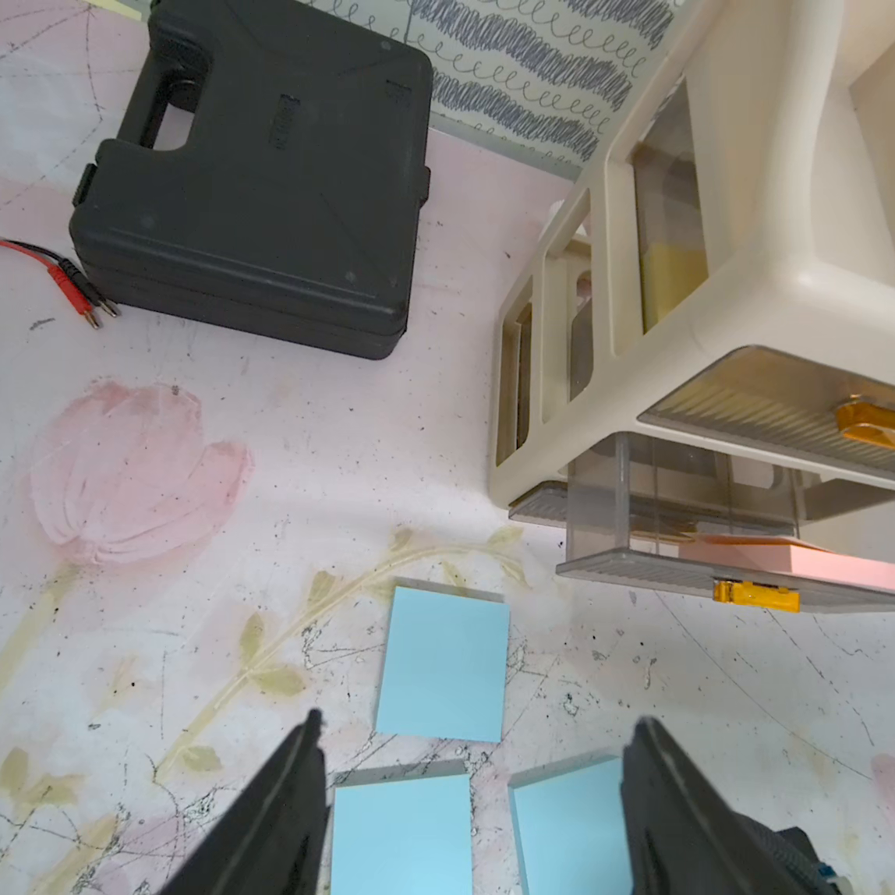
The gold handle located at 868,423 never gets reached by a sideways scan starting at the image centre if the scan goes which way, left or right?
Options: left | right
left
Where, right or left, would the black case located at 255,228 be in a top-bottom flipped copy of the picture?
Options: left | right
left
Turning the photo 90 degrees so its left edge becomes the bottom, would the gold handle be below or above the gripper?
Options: above | below
above
